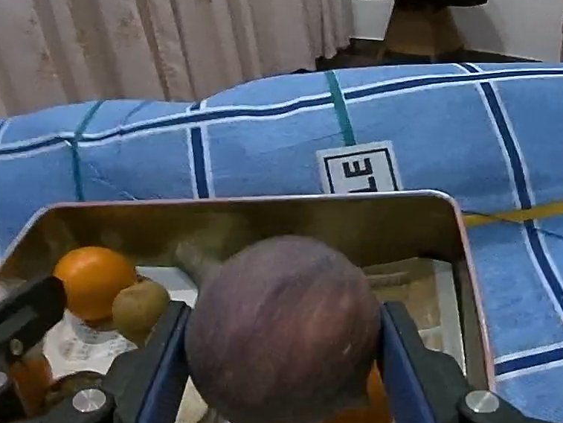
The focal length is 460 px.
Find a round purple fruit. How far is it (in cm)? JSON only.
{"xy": [282, 334], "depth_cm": 9.5}
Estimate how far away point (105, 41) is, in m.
1.23
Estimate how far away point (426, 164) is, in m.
0.21
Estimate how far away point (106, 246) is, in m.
0.23
